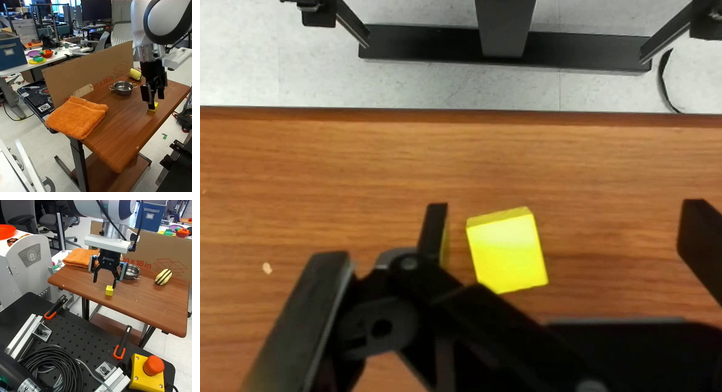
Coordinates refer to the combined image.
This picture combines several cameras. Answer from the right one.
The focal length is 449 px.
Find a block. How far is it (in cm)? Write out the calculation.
Location: (508, 255)
Endpoints: (497, 210), (514, 291)
Apparent span = sqrt((514 - 497)**2 + (291 - 210)**2) = 83 px
True span ~ 3.8 cm
Depth = focal length * true span / apparent span = 449 * 3.8 / 83 = 20.6 cm
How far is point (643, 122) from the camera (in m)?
0.23
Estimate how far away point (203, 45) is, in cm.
99.9
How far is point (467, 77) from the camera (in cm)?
97.2
